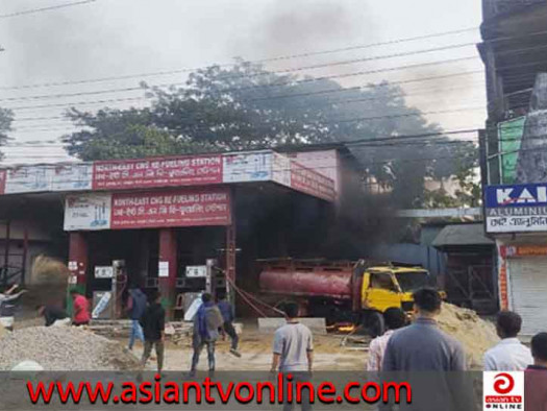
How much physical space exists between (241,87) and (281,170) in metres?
22.5

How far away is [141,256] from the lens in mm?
27265

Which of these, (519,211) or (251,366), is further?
(519,211)

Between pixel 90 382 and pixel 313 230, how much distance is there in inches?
690

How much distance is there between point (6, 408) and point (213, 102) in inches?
1202

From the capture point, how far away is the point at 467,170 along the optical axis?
31.7 metres

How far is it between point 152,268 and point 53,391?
733 inches

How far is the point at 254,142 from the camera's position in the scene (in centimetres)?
3698

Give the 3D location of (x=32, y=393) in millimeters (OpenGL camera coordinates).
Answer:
(-3699, -2891, -7979)

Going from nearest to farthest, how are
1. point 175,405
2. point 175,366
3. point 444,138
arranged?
point 175,405 < point 175,366 < point 444,138

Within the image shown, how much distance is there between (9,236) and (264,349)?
1888 centimetres

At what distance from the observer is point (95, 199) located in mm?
20089

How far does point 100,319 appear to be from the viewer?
1891 centimetres

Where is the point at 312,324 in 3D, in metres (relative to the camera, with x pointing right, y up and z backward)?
(1.28, -3.97, -17.64)

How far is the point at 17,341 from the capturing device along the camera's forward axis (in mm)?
9874

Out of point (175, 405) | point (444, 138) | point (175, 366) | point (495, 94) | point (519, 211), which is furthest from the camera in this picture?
point (444, 138)

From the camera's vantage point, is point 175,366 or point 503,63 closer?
point 175,366

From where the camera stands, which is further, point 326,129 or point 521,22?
point 326,129

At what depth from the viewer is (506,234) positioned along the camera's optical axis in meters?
16.5

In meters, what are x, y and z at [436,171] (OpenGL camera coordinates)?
(10.53, 2.20, -34.63)

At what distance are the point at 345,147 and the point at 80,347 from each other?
18903mm

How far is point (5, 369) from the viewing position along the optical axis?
29.7 ft

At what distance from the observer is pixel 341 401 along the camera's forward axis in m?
7.82
